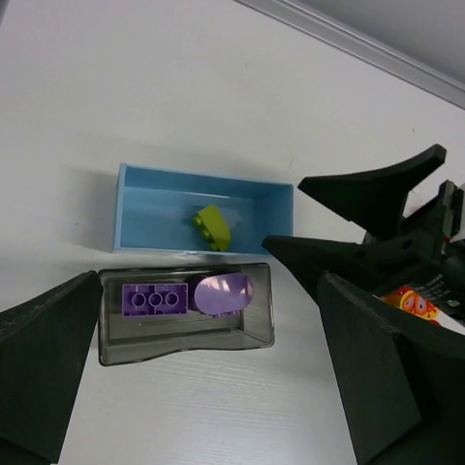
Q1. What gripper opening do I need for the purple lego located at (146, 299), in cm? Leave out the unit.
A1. 3.1

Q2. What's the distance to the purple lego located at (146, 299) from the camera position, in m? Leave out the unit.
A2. 0.367

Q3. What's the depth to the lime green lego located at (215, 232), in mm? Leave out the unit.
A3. 385

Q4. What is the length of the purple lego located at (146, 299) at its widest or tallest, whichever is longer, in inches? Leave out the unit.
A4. 2.5

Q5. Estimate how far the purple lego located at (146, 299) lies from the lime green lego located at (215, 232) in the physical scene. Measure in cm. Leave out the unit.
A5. 9.5

